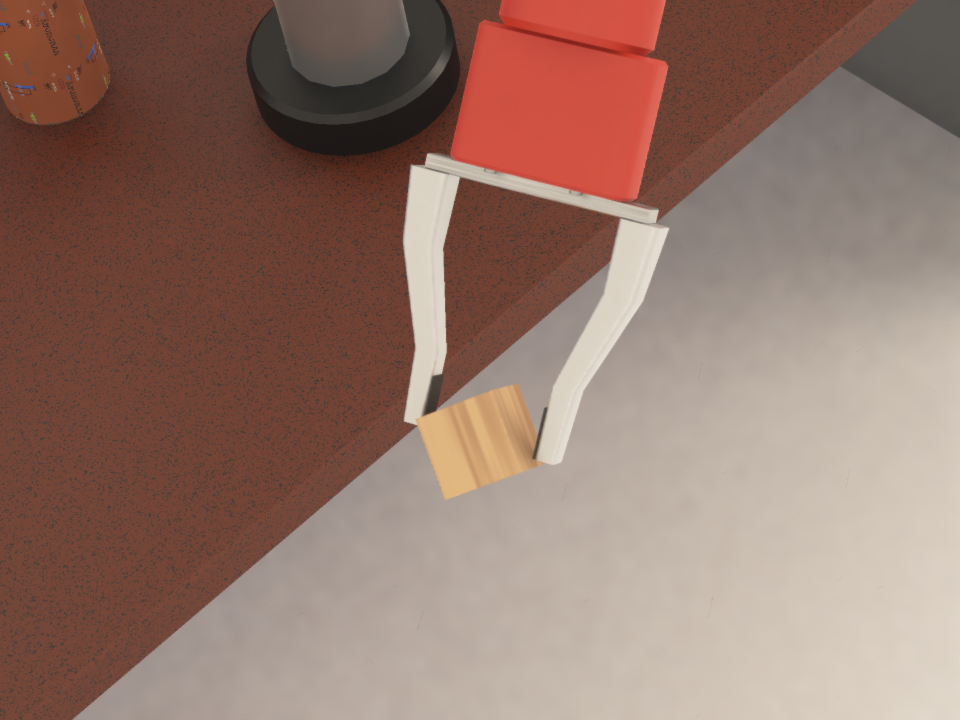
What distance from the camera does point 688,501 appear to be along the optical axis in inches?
73.19

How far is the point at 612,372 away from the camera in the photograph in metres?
1.948

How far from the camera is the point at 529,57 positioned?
0.818 meters

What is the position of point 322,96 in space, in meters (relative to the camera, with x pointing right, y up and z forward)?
(-0.091, 0.152, 1.291)

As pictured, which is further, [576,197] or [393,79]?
[393,79]

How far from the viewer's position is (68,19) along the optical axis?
1302 mm

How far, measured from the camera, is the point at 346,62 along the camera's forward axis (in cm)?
127.9

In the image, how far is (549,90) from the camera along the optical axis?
81.6cm

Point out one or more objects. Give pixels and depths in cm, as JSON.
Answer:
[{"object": "block", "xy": [480, 440], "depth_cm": 83.2}]

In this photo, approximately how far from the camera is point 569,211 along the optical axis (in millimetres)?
1261

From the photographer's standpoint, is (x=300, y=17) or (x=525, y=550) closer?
(x=300, y=17)

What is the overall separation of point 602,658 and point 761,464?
0.222 meters

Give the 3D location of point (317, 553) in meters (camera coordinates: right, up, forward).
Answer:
(-0.136, -0.162, 1.876)

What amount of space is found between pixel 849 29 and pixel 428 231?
1.817 ft

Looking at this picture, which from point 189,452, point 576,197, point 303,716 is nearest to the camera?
point 576,197

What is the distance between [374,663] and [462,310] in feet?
2.108

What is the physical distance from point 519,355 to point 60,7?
76.1 centimetres

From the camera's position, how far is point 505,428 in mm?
830
